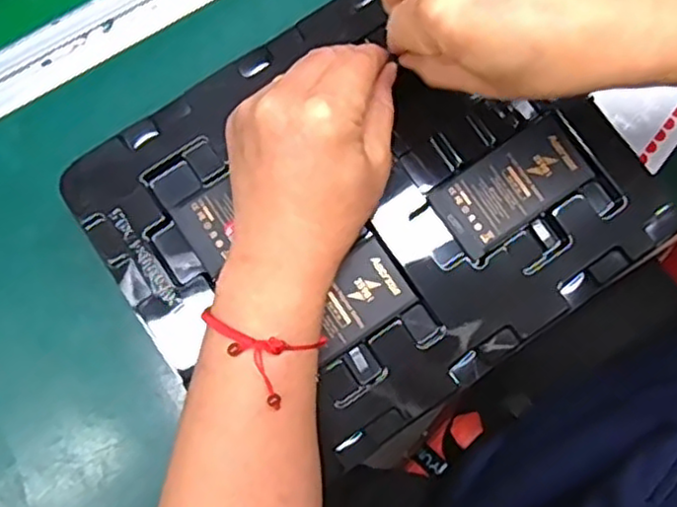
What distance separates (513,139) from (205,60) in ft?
0.716

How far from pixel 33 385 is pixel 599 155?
366mm

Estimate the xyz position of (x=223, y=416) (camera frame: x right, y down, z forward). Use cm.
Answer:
(-5.1, 7.3, 31.3)

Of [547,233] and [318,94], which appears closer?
[318,94]

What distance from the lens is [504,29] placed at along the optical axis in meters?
0.271

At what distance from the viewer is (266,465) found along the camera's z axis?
31.1 centimetres

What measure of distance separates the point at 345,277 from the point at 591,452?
0.502ft

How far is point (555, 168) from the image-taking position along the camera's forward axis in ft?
1.267

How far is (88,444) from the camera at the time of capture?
428 mm

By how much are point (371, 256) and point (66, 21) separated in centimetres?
27.6

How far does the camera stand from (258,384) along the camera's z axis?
0.313 metres

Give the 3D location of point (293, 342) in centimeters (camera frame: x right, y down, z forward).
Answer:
(-2.0, 4.0, 31.5)

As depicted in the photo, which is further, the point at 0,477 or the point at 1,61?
the point at 1,61

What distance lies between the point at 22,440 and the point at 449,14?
0.352 m

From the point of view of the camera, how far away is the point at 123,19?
47.1 cm

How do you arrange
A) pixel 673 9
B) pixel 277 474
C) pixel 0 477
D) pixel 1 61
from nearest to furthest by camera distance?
pixel 673 9
pixel 277 474
pixel 0 477
pixel 1 61

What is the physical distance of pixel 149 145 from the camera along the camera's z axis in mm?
387

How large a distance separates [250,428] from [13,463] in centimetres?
20.0

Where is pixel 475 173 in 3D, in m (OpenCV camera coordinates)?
(0.077, -0.045, 0.385)

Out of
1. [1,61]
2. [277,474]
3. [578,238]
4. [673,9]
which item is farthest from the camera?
[1,61]

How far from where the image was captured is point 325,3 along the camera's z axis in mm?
464

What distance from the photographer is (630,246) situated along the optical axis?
0.375 metres

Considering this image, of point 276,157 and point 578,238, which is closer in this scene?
point 276,157
